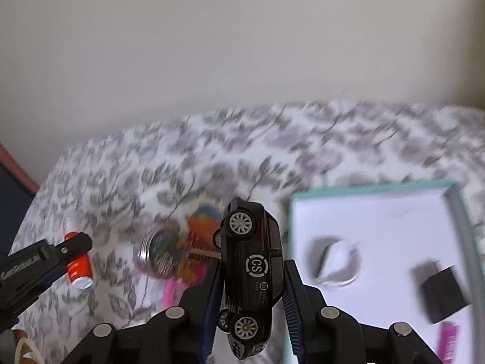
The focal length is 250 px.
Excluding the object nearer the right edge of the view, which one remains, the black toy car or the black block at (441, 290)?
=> the black toy car
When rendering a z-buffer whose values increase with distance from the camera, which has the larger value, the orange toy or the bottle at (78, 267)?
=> the orange toy
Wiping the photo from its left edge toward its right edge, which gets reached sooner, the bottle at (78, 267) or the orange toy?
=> the bottle
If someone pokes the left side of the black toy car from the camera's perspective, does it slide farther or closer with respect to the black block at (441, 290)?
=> closer
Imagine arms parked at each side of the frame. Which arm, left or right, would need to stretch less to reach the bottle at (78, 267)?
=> left
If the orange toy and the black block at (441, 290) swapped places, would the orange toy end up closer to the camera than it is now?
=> yes
